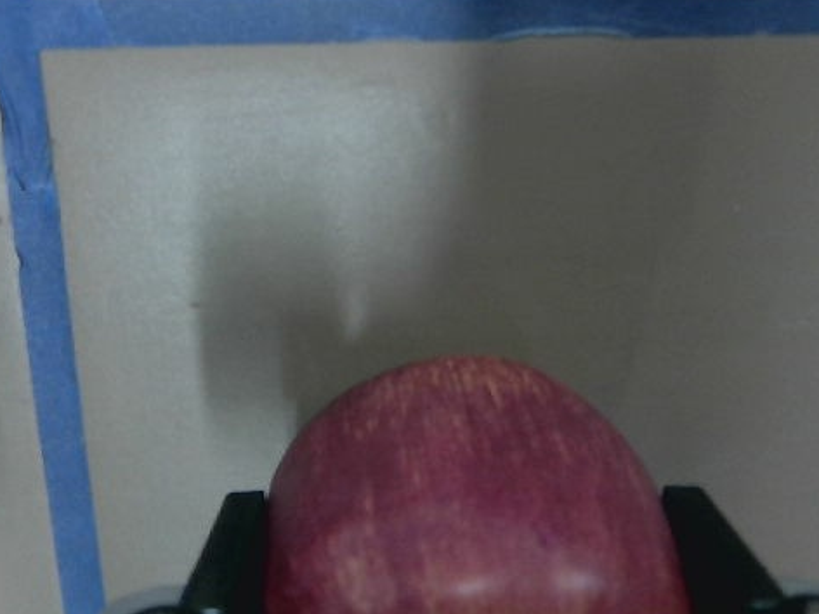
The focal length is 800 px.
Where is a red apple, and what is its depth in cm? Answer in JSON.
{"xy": [457, 505], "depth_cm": 11.8}
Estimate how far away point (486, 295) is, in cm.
17.0
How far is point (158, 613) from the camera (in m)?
0.109
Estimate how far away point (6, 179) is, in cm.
16.2
